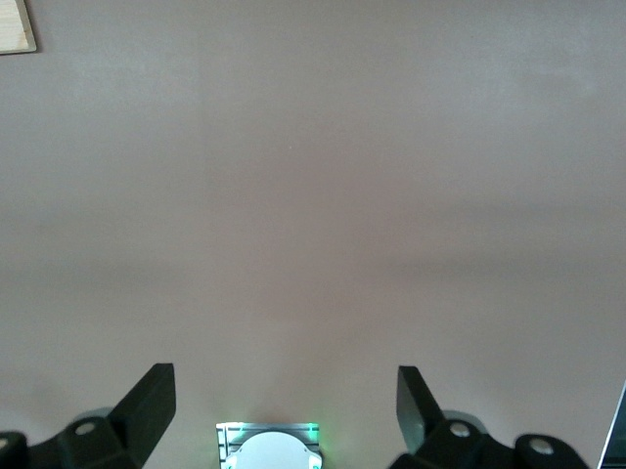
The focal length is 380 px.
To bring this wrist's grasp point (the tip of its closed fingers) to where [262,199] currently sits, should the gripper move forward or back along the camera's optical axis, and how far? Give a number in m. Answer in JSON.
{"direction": "forward", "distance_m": 0.430}

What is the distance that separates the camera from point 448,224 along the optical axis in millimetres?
610

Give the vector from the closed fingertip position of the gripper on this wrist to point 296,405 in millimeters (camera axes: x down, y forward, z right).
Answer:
(262, 550, -24)

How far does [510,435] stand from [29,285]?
92.8cm

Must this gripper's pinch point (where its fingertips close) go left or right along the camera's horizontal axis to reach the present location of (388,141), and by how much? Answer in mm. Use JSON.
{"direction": "right", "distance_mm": 121}

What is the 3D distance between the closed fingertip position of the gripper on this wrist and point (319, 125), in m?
0.456

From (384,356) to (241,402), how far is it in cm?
28.3

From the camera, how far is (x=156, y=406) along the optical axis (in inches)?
5.23

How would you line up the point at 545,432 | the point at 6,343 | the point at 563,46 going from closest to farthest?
the point at 563,46
the point at 6,343
the point at 545,432

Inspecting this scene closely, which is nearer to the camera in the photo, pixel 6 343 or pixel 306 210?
pixel 306 210

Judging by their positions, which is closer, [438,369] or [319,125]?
[319,125]

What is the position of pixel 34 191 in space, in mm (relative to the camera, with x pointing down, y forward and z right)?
(-70, 584, -437)

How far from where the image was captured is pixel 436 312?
0.658 meters

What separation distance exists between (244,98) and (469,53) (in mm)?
329

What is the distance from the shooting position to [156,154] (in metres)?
0.571

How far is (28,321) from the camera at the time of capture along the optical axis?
0.652 meters

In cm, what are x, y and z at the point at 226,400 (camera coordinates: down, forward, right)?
(30.9, 70.7, -16.7)

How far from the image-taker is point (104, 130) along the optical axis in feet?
1.833

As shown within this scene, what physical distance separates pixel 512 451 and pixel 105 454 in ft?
0.348

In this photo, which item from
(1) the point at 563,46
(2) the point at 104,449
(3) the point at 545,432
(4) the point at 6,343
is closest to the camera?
(2) the point at 104,449

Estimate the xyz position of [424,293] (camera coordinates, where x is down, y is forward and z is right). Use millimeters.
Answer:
(99, 647, 186)

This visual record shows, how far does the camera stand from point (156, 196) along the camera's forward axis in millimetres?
590

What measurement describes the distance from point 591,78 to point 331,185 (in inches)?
16.08

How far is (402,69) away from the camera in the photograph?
0.539m

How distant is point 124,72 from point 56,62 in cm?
9.5

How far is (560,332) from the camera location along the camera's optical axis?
0.674 m

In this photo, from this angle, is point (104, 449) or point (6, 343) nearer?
point (104, 449)
